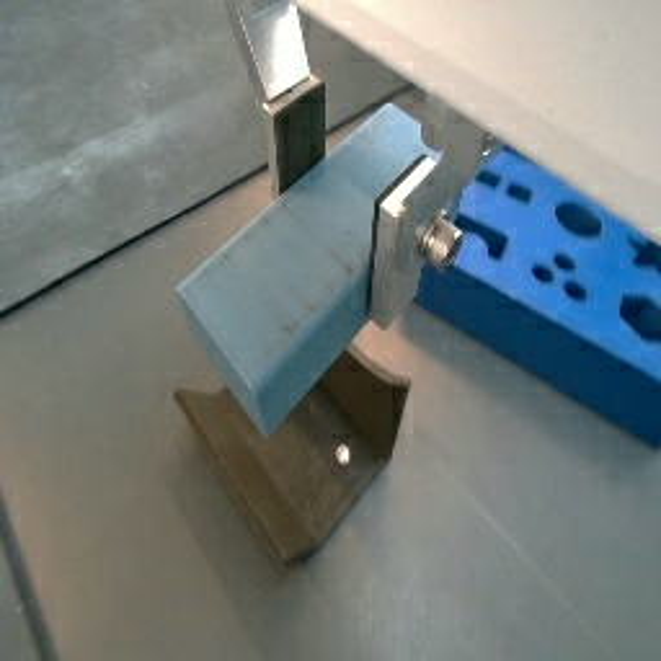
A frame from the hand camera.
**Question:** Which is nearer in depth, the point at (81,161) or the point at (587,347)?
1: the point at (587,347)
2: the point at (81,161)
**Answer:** 1

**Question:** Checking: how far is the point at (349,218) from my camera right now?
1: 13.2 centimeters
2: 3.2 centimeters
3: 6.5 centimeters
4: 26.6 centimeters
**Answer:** 1

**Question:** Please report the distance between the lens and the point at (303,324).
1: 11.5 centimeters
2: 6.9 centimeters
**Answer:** 1

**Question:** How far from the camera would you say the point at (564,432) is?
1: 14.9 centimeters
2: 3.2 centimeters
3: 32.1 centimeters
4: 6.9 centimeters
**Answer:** 3

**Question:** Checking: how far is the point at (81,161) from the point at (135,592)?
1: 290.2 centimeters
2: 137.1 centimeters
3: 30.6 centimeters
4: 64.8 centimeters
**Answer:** 3

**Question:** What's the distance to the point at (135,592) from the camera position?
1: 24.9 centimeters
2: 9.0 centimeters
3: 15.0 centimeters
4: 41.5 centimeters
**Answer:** 1

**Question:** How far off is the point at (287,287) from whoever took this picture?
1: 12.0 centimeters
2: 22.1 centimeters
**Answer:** 1

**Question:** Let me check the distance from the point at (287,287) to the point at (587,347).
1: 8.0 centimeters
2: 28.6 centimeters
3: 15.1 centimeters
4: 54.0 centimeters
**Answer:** 2

